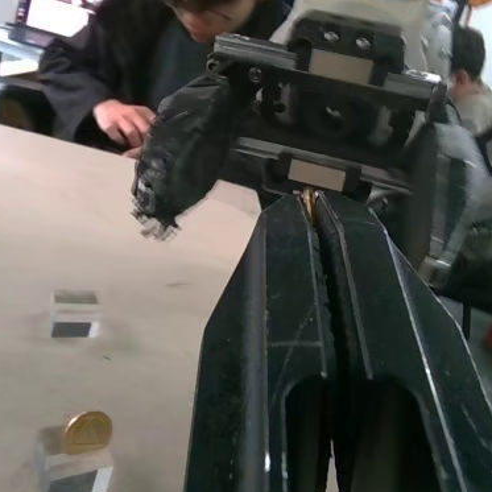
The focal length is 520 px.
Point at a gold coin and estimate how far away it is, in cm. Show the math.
Position in the image: (90, 429)
Opposite edges: (63, 433), (111, 433)
Span in the image = 111 − 63 = 48 px
Physical span ≈ 2.1 cm
Distance from the camera = focal length × physical span / span in the image = 520 × 2.1 / 48 = 22.8 cm
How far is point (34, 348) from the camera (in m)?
0.306
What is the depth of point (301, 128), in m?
0.171
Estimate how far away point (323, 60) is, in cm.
15.8
